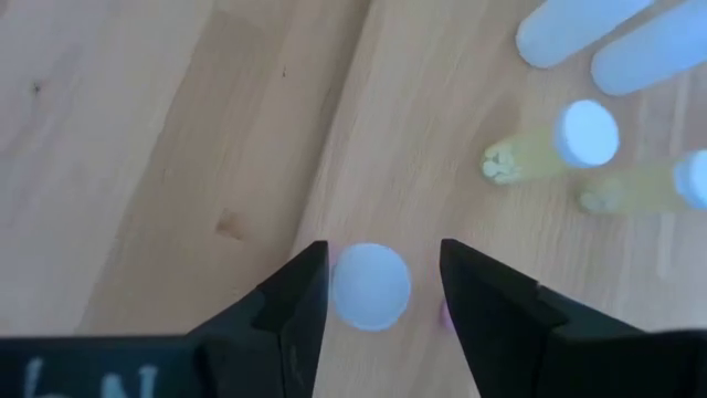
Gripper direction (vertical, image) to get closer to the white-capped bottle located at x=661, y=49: up.
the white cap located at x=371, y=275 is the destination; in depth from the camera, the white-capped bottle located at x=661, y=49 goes closer
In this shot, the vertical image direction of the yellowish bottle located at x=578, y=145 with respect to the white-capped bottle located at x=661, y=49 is down.
